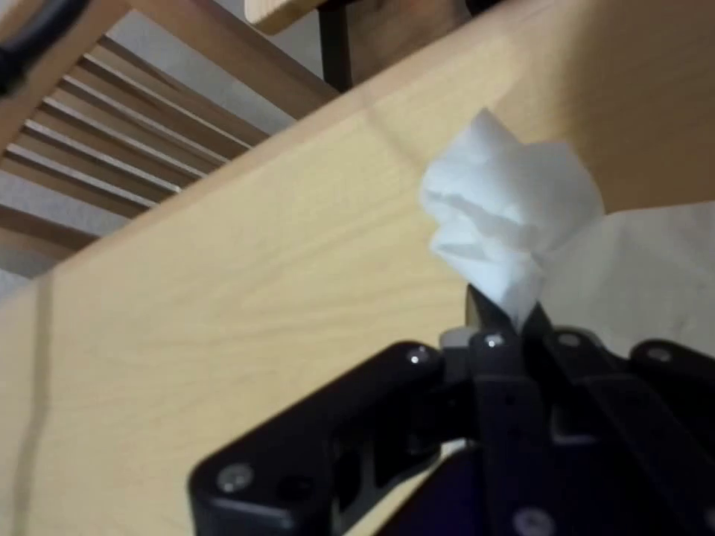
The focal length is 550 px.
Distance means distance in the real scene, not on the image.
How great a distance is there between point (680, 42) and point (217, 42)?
388 mm

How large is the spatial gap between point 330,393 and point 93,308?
0.482 meters

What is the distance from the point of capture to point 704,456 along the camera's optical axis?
7.7 centimetres

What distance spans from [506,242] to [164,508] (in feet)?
0.354

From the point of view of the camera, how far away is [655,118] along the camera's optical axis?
213 millimetres

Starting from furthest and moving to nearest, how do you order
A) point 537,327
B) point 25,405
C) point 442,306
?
1. point 25,405
2. point 442,306
3. point 537,327

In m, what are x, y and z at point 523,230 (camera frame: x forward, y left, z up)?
(0.153, -0.048, 0.011)

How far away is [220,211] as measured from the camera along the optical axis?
41.4 centimetres

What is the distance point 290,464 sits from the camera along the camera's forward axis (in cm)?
9.0

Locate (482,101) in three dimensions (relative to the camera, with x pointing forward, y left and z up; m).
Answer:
(0.272, -0.063, 0.084)

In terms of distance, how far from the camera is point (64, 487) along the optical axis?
1.661 ft

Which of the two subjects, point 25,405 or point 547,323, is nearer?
point 547,323

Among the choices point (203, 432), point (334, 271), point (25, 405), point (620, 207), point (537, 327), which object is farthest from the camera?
point (25, 405)

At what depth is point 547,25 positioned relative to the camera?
254mm

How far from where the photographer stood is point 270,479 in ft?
0.286

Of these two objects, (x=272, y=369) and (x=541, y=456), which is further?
(x=272, y=369)

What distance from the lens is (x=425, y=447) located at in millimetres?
123

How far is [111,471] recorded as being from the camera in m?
0.457

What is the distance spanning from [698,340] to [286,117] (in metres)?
0.521

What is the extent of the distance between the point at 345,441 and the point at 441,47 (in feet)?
0.836

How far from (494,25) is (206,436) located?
0.314 meters

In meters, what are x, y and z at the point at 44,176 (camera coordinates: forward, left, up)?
(0.682, 0.369, 0.108)

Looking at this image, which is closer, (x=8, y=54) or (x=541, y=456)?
(x=541, y=456)
